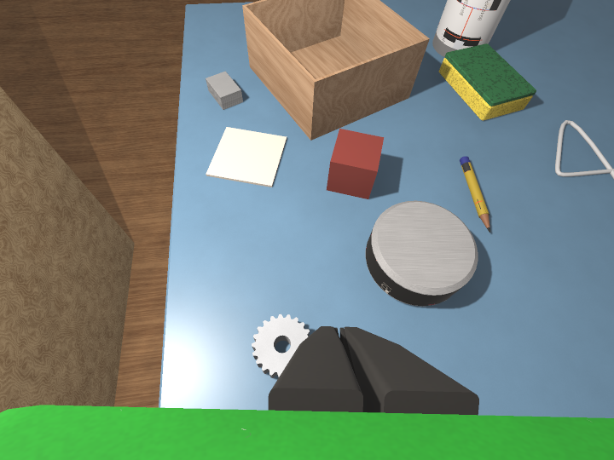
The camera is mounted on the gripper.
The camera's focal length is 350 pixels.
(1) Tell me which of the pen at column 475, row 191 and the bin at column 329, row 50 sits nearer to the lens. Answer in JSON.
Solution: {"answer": "pen"}
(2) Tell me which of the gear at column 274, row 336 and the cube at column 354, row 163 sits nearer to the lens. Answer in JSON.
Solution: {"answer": "gear"}
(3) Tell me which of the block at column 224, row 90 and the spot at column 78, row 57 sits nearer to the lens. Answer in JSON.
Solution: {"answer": "block at column 224, row 90"}
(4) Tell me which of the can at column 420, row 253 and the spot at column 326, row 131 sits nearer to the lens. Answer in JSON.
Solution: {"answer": "can at column 420, row 253"}
